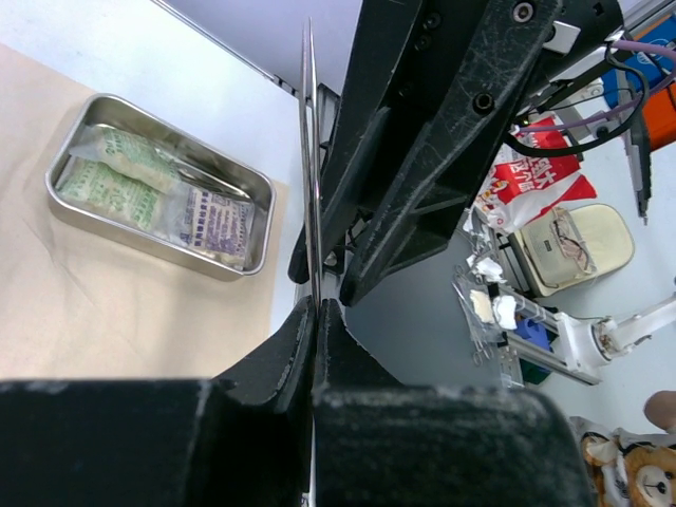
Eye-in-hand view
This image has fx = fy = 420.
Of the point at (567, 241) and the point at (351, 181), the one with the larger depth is the point at (567, 241).
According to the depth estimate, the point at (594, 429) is 1110 millimeters from the camera.
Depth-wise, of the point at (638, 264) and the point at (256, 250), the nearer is the point at (256, 250).
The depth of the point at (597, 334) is 1010 millimeters.
